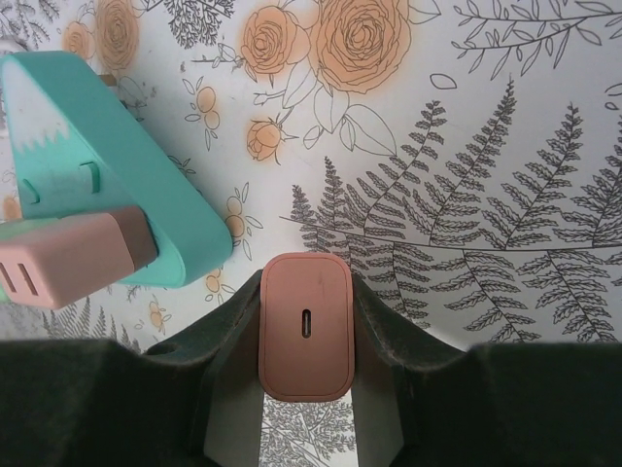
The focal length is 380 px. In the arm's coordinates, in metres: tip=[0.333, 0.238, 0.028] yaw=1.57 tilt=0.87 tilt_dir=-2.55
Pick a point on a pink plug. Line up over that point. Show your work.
Pink plug: at (305, 332)
Going straight down, the gripper lands at: (327, 272)
Offset right in the picture ≈ 0.018 m (measured parallel to the ground, though from here the point appears left of the landing spot)
Offset up in the picture ≈ -0.006 m
Picture right, in the arm's axes = (cos(yaw), sin(yaw)) = (cos(1.57), sin(1.57)) = (0.001, 1.000)
Picture up, in the arm's axes = (-sin(yaw), cos(yaw)) = (-1.000, 0.001)
Move = offset right * picture right + offset up * picture up = 0.018 * (0.001, 1.000) + (-0.006) * (-1.000, 0.001) = (0.006, 0.018) m
Target = tip + move = (0.333, 0.238) + (0.006, 0.018) = (0.339, 0.256) m
Distance to move = sqrt(0.006^2 + 0.018^2) = 0.019 m
Lined up before the move (within 0.02 m)? 0.019 < 0.02, so yes
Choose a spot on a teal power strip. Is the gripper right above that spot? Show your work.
Teal power strip: at (116, 194)
Going straight down, the gripper lands at: (327, 272)
Offset right in the picture ≈ -0.082 m
Offset up in the picture ≈ 0.032 m
Picture right, in the arm's axes = (cos(yaw), sin(yaw)) = (cos(1.57), sin(1.57)) = (0.001, 1.000)
Picture up, in the arm's axes = (-sin(yaw), cos(yaw)) = (-1.000, 0.001)
Move = offset right * picture right + offset up * picture up = -0.082 * (0.001, 1.000) + 0.032 * (-1.000, 0.001) = (-0.032, -0.082) m
Target = tip + move = (0.333, 0.238) + (-0.032, -0.082) = (0.301, 0.156) m
Distance to move = sqrt((-0.032)^2 + (-0.082)^2) = 0.088 m
Lined up (within 0.02 m)? 0.088 >= 0.02, so no
